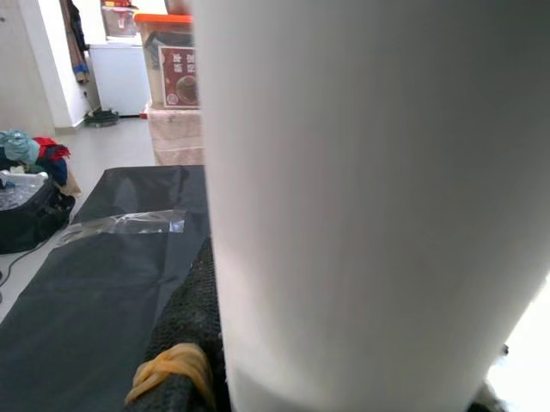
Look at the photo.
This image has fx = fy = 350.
[INFO] the surface at (x=175, y=195)/the surface at (x=318, y=299) closer to camera: The surface at (x=318, y=299).
[INFO] the surface at (x=502, y=112) to the surface at (x=175, y=195) dist: 568 millimeters.
[INFO] direct distance the leg at (x=369, y=207)–the surface at (x=318, y=299): 17 millimeters.
[INFO] the leg at (x=369, y=207) distance from lens: 46 millimeters.
